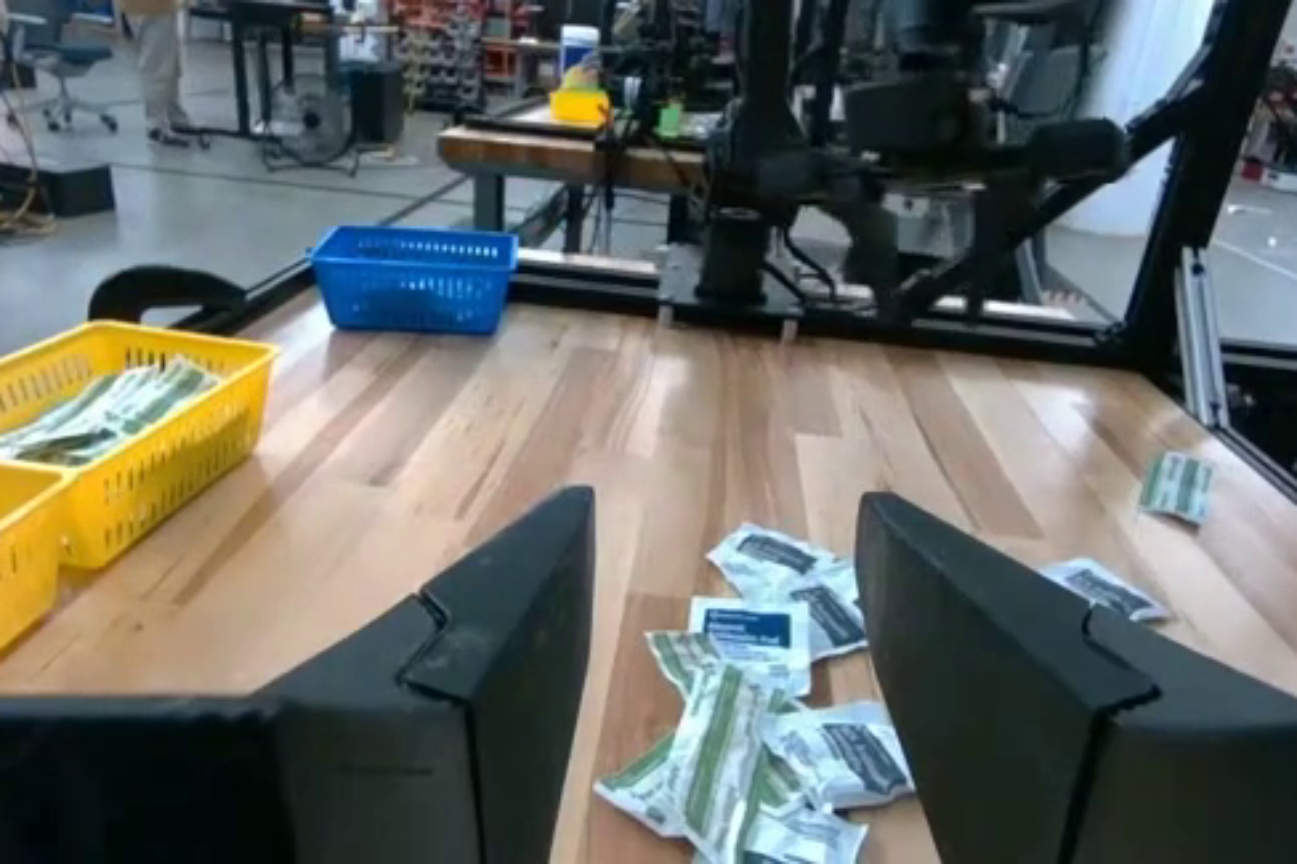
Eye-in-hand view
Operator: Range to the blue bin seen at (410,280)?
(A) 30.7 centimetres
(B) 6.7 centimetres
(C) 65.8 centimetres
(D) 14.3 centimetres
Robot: (C) 65.8 centimetres
